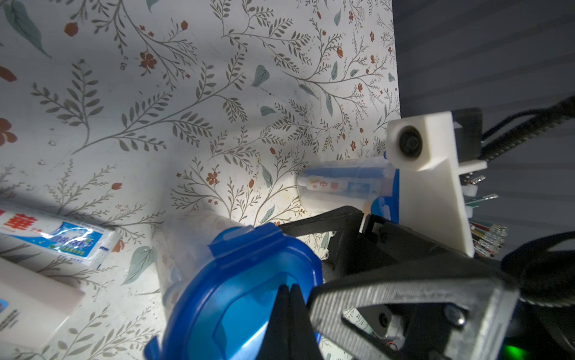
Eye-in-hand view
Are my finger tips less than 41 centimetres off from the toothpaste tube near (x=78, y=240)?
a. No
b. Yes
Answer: b
